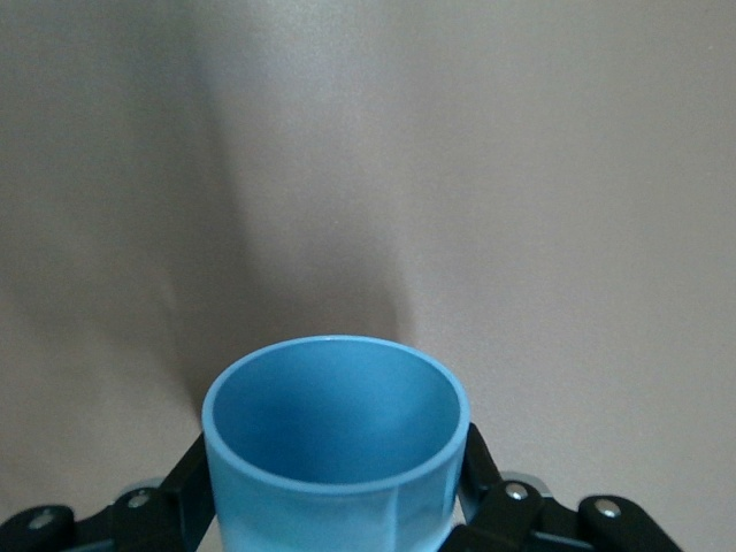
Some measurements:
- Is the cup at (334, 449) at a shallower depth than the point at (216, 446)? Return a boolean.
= False
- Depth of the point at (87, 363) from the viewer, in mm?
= 164
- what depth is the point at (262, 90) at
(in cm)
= 16.7
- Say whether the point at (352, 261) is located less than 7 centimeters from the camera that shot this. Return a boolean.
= False
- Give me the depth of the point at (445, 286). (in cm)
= 18.5
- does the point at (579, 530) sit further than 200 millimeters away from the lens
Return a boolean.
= False
